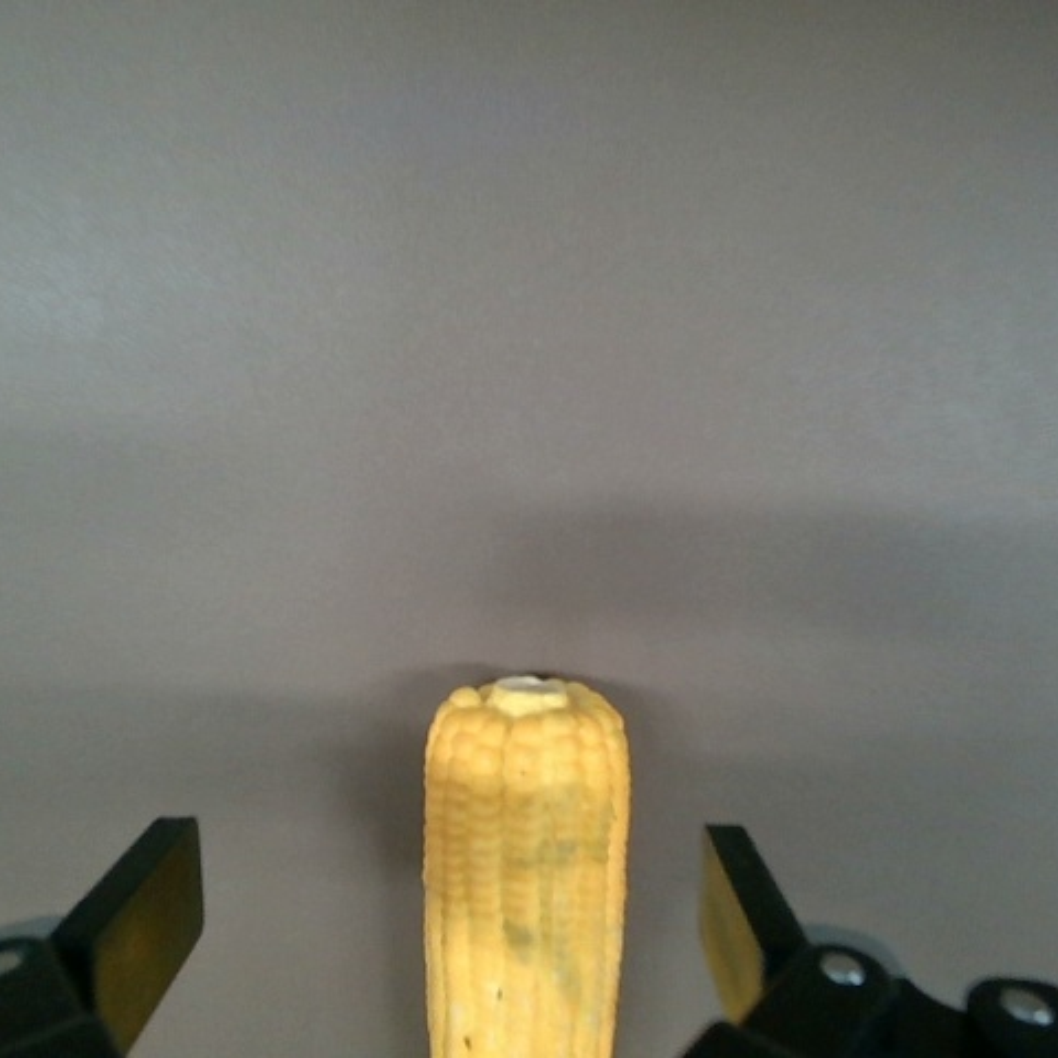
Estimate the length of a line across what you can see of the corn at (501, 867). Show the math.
True size: about 4.9 cm
Edge pixels: (423, 866), (624, 870)
Size in pixels = sqrt((624 - 423)^2 + (870 - 866)^2) = 201 px
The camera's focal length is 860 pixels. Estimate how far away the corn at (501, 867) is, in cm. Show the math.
Distance = focal length * true size / size in pixels = 860 * 4.9 / 201 = 21.0 cm
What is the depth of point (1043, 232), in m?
0.221
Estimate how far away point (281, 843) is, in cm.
24.0
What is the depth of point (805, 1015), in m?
0.096
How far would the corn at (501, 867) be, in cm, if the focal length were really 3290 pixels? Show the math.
Distance = focal length * true size / size in pixels = 3290 * 4.9 / 201 = 80.2 cm
